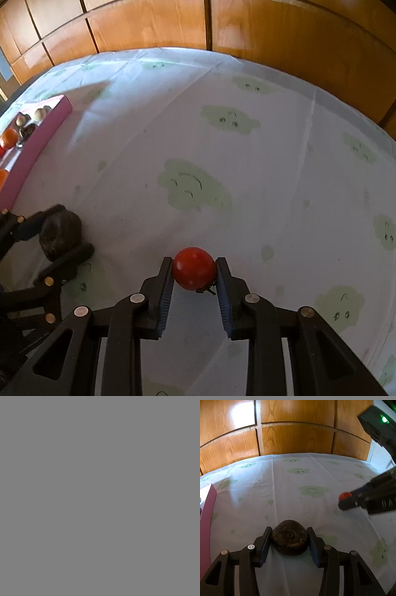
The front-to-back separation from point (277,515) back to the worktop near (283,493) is 4.2 centimetres.
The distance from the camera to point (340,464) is 35.3 centimetres.
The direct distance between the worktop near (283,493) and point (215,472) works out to 35.5 centimetres.
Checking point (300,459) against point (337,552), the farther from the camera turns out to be point (300,459).
